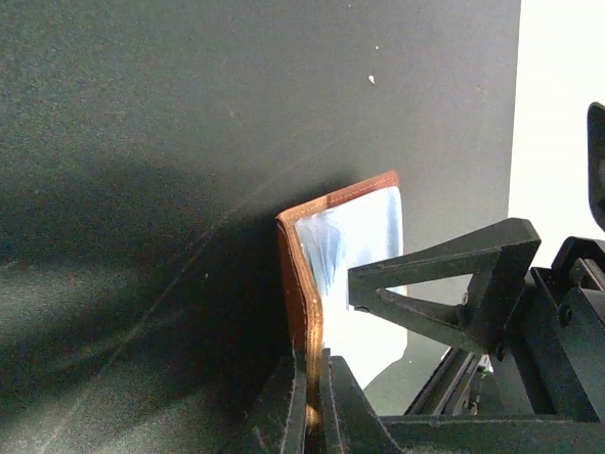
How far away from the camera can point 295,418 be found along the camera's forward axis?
0.211 feet

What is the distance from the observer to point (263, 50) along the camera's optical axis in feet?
0.452

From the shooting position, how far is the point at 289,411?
0.064 m

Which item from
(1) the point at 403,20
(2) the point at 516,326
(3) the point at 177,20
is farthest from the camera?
(1) the point at 403,20

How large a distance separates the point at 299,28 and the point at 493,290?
12.9 cm

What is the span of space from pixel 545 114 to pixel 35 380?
2.424 feet

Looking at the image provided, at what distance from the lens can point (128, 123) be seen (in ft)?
0.327

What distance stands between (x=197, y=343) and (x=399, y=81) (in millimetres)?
188

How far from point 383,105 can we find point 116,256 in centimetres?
16.7

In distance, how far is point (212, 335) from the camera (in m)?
0.127

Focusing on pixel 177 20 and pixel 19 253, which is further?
pixel 177 20

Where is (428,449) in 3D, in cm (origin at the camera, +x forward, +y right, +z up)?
(10.1, 3.2, -5.7)

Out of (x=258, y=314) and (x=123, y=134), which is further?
(x=258, y=314)

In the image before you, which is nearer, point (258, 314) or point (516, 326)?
point (258, 314)

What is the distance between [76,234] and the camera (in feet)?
0.299

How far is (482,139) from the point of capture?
0.433 m

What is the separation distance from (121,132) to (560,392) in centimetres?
16.6

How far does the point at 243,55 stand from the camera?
13.0cm

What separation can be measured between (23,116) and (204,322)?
0.072m

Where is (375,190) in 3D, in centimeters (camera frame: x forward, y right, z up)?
(19.6, 3.5, 1.8)

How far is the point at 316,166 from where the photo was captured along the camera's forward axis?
0.170 m

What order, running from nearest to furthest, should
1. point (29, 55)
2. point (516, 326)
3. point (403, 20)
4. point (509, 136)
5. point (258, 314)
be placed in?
point (29, 55)
point (258, 314)
point (516, 326)
point (403, 20)
point (509, 136)

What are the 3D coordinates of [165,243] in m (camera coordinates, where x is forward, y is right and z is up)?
(0.111, -0.038, -0.005)
